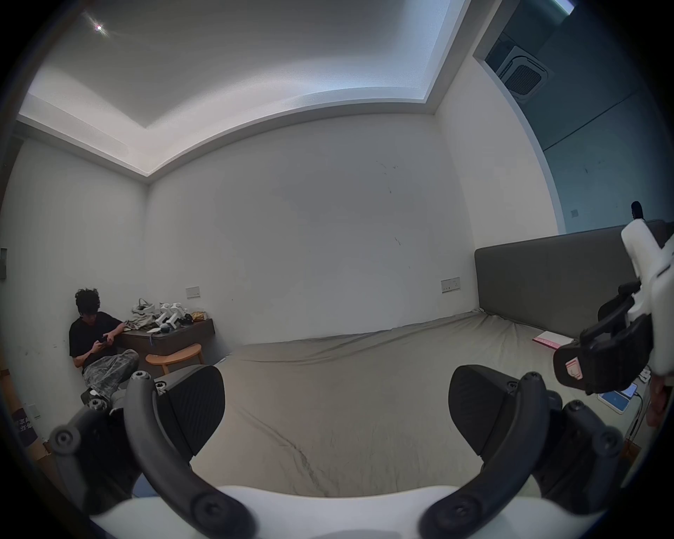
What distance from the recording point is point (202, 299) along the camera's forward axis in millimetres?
1508

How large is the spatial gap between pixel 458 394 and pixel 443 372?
2.776 feet

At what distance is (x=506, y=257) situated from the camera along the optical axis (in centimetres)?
99.7

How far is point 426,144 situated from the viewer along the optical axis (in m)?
1.423

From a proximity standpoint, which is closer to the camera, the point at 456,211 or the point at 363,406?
the point at 363,406

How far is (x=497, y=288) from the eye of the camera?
43.76 inches

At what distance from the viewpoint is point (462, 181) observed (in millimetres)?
1373

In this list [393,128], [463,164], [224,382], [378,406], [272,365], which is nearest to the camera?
[378,406]

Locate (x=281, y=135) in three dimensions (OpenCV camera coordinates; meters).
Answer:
(-0.497, -1.207, 1.477)

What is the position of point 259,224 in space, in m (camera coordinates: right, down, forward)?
(-0.617, -0.369, 1.483)

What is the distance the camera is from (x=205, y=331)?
1.378 metres

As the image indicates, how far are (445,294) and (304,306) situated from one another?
110.3 centimetres

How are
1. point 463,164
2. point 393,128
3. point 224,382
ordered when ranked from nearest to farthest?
1. point 224,382
2. point 463,164
3. point 393,128

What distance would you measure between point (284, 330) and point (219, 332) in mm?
622

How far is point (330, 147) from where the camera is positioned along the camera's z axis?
1.460m

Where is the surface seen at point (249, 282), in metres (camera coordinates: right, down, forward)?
(-0.701, 0.095, 1.486)

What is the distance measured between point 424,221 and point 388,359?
3.437 feet

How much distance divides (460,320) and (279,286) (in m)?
1.388

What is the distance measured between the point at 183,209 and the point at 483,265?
269.7cm

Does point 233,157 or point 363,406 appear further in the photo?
point 233,157

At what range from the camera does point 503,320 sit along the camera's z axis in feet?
3.317

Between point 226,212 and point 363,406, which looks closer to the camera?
point 363,406

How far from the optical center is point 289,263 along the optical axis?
1.472 metres
